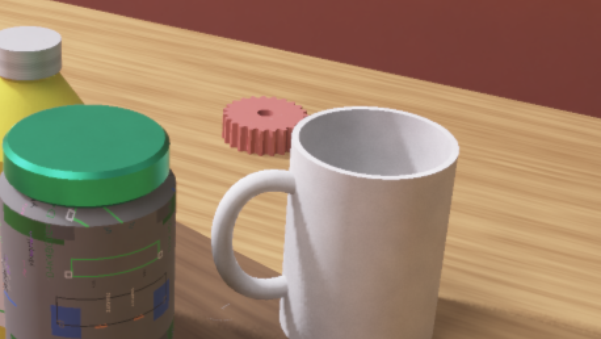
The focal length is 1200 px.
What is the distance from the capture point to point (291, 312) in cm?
56.9

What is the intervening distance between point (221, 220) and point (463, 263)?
16.6 cm

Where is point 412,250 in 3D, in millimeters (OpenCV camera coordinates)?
(50, 36, 537)

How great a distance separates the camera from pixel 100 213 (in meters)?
0.441

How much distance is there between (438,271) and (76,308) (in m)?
0.184

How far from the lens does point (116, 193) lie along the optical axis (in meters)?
0.440

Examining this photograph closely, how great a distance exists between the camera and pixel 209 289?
60.9 cm

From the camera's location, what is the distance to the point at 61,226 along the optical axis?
43.8cm

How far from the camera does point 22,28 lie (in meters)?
0.522

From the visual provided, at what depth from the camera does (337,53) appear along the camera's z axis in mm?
1054

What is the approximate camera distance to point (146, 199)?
0.452 metres

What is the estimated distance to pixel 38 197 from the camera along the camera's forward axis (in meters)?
0.439

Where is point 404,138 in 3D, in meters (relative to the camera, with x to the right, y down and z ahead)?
(0.050, -0.015, 0.582)

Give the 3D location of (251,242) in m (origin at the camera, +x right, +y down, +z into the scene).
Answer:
(-0.027, 0.040, 0.655)
